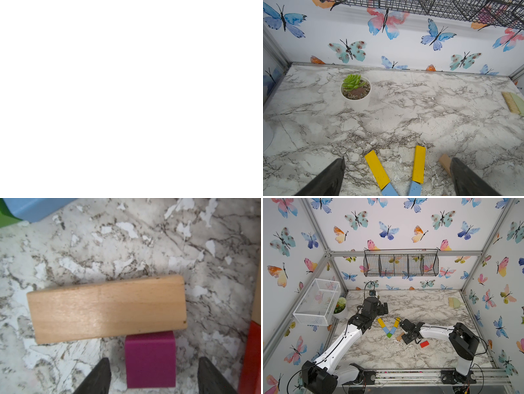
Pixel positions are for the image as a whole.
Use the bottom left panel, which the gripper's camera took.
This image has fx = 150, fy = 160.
Please say distance from gripper finger tip until the magenta cube located at [150, 371]. (in m) Answer: 0.008 meters
I'm aiming for the tan bar located at [107, 308]: left or right from here? Answer: left
To point my fingers straight at the tan bar located at [107, 308], up or down in my image? Answer: up
How far forward until the jaws are level with the tan bar located at [107, 308]? (in m) Answer: 0.005 meters
